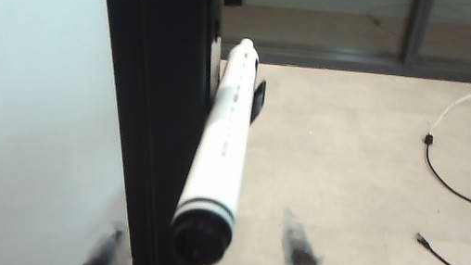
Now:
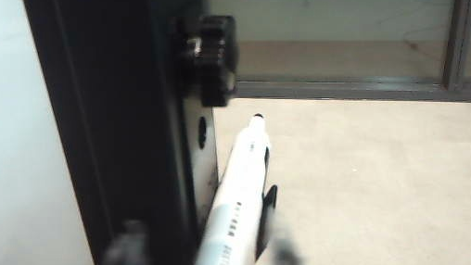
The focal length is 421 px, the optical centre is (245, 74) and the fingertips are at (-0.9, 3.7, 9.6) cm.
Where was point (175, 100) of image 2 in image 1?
out of view
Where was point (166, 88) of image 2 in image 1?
out of view
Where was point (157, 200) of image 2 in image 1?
[185, 71]
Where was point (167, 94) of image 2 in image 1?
out of view
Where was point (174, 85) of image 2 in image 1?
out of view
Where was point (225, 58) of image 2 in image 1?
out of view
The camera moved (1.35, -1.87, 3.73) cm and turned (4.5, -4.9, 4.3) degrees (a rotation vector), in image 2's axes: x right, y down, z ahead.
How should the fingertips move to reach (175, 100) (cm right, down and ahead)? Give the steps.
In image 1: out of view, so can't triangulate
Depth by eye: about 9.2 cm
Right of the camera = (x - centre x) * depth / focal length = (175 - 245) * 9.2 / 421 = -1.5 cm
Down from the camera = (y - centre y) * depth / focal length = (100 - 74) * 9.2 / 421 = 0.6 cm
Offset = (right, down, depth) - fingertips = (-1.5, 0.6, 9.2) - (-0.9, 3.7, 9.6) = (-0.6, -3.1, -0.4) cm
Would closing now pinch that exact spot? no
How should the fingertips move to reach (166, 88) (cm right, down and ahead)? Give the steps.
In image 1: out of view, so can't triangulate
Depth by eye: about 8.9 cm
Right of the camera = (x - centre x) * depth / focal length = (166 - 245) * 8.9 / 421 = -1.7 cm
Down from the camera = (y - centre y) * depth / focal length = (88 - 74) * 8.9 / 421 = 0.3 cm
Offset = (right, down, depth) - fingertips = (-1.7, 0.3, 8.9) - (-0.9, 3.7, 9.6) = (-0.8, -3.4, -0.7) cm
Would closing now pinch that exact spot? no
